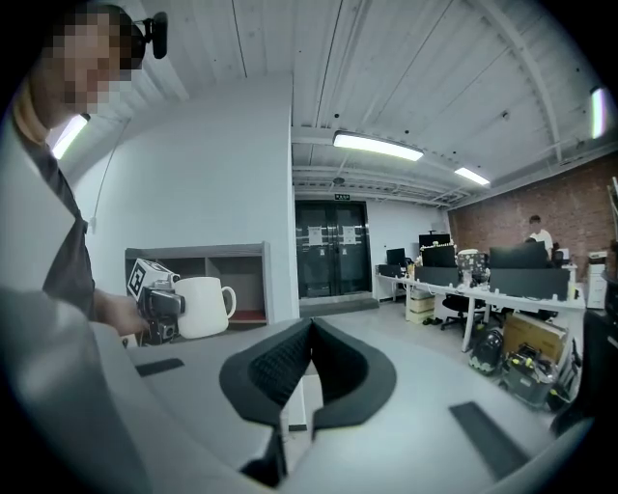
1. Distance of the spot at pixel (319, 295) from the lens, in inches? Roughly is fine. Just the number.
139
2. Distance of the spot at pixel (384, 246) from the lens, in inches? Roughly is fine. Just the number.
147
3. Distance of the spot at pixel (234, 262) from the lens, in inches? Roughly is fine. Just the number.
27
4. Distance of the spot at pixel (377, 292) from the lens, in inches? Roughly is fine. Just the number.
140
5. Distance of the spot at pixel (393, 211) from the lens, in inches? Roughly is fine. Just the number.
152
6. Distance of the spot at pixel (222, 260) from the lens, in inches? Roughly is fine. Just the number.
26
